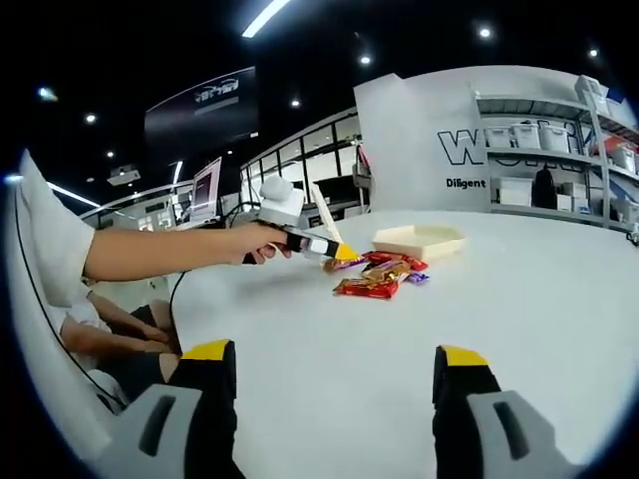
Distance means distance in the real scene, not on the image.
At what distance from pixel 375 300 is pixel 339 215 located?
2425 mm

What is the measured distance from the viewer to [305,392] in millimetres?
137

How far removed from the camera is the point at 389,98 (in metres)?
2.288

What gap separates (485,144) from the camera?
1414 millimetres

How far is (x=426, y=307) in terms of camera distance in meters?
0.227

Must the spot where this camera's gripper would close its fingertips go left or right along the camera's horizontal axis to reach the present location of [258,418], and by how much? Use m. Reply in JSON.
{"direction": "left", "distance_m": 0.065}

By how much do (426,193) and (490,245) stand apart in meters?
2.363

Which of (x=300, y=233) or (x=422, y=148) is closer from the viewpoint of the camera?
(x=300, y=233)

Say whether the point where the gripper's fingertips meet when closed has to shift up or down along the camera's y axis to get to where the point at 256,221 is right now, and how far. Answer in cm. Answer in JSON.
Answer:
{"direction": "up", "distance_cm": 10.4}

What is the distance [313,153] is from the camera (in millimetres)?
3946

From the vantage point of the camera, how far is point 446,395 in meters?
0.063

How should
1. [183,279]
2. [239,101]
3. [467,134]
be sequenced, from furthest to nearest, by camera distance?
[467,134]
[239,101]
[183,279]

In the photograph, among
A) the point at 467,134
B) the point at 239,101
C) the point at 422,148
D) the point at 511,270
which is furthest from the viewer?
the point at 422,148

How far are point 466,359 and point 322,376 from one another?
0.384ft

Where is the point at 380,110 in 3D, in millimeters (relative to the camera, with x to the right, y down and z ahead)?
(695, -1987, 2419)

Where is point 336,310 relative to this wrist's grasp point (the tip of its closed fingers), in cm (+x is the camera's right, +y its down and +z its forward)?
(-0.4, 1.8, 12.7)

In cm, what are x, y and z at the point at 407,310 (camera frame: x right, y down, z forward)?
(9.0, 7.0, 23.0)

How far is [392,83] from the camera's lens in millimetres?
2171

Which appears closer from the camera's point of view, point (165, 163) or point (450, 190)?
point (165, 163)

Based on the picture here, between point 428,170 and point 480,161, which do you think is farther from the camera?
point 428,170

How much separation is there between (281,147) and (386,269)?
4.932m

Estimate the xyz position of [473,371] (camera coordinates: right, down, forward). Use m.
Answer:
(0.065, 0.055, 0.068)

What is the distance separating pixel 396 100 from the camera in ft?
7.367

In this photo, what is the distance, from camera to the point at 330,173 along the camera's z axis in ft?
12.528

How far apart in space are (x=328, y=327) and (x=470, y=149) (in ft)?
9.083

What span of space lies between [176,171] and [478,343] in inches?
230.90

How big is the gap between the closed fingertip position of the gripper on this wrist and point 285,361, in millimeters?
87
